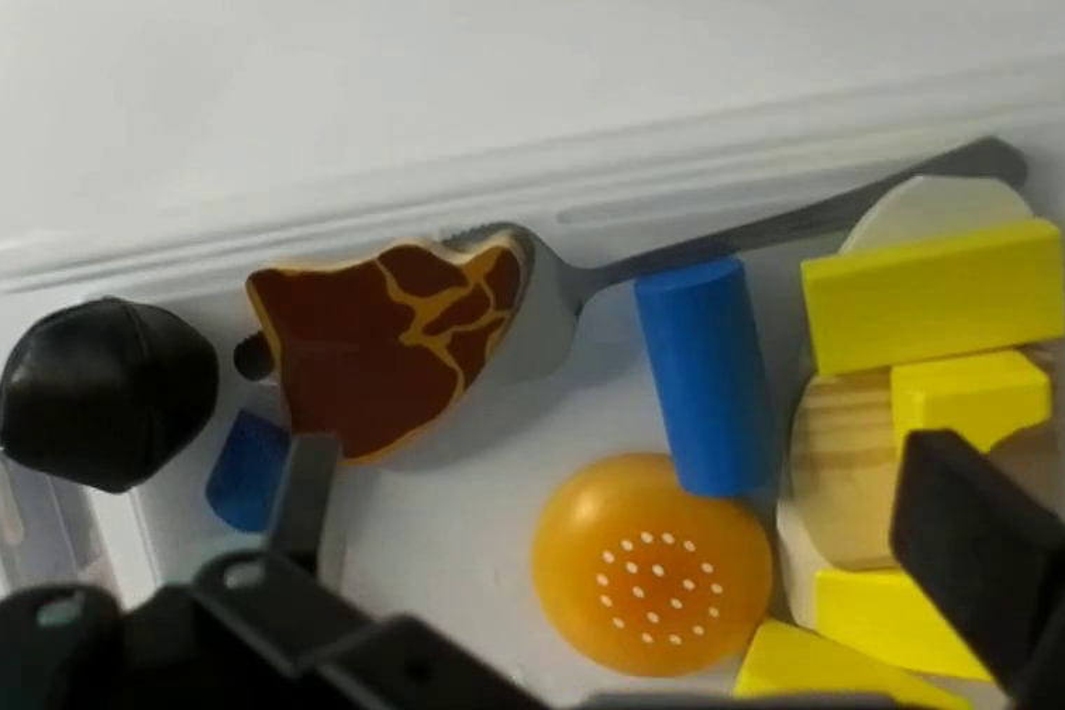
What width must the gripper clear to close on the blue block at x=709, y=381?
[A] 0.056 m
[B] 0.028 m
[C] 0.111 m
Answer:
B
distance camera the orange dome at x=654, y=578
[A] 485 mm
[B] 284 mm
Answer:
B
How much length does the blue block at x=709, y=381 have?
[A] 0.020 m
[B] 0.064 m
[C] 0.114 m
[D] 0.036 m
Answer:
B
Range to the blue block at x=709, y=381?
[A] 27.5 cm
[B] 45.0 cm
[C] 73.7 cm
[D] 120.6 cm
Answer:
A
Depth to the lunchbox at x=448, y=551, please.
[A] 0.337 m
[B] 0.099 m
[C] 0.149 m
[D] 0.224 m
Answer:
A
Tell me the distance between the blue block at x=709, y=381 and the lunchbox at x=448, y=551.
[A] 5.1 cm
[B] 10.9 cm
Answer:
B
